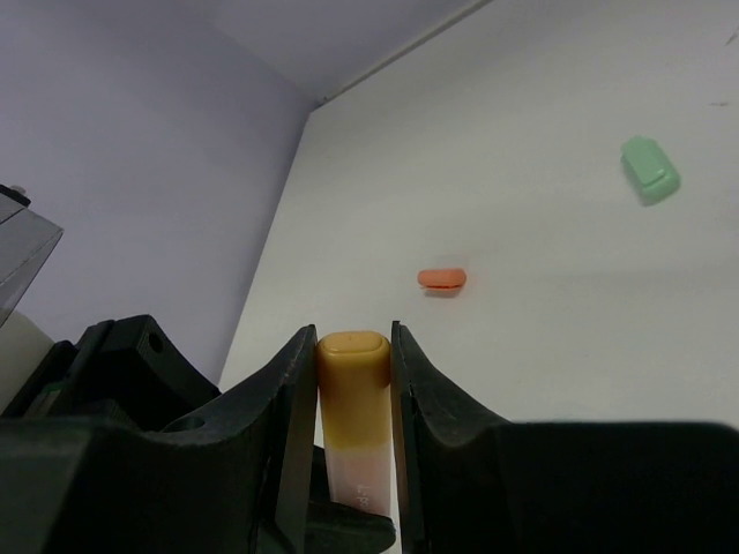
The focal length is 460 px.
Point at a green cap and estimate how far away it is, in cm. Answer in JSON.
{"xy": [649, 169], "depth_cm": 29.1}
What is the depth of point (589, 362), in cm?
29.1
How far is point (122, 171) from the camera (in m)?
0.663
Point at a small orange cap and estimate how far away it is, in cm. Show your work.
Pixel: (442, 278)
Edges: (418, 279), (465, 279)
Apparent size = 465 − 418 = 47 px
Actual size ≈ 4.3 cm
Distance from the camera = focal length × actual size ÷ apparent size = 460 × 4.3 ÷ 47 = 42.1 cm
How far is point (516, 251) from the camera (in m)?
0.366
